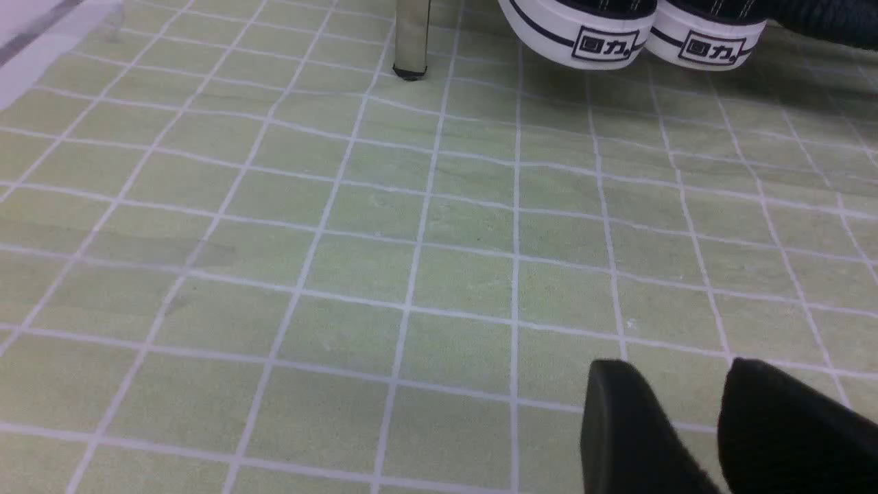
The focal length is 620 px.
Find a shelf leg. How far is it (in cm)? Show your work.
Pixel: (411, 34)
Opposite edges: (395, 39), (427, 41)
Apparent span = √((427 - 395)² + (41 - 39)²) = 32 px
Real span ≈ 2.1 cm
Depth = focal length × real span / apparent span = 620 × 2.1 / 32 = 40.7 cm
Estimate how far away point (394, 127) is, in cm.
36.6
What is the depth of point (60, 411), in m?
0.220
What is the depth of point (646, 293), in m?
0.296
